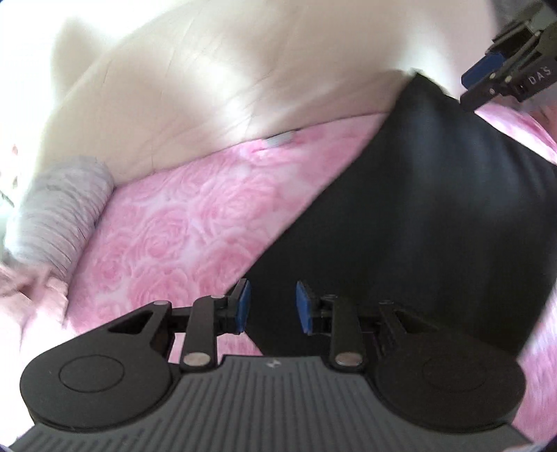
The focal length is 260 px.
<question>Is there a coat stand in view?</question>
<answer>No.</answer>
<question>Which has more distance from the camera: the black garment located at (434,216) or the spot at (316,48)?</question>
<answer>spot at (316,48)</answer>
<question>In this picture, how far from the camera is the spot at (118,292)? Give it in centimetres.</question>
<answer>34.0</answer>
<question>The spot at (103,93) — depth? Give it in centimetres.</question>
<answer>35.2</answer>
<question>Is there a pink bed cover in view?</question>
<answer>Yes.</answer>
